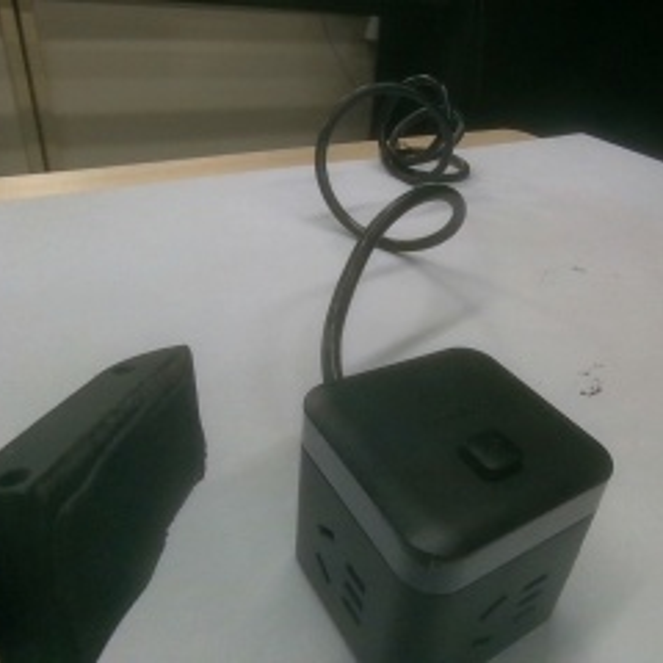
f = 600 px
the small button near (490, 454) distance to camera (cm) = 13
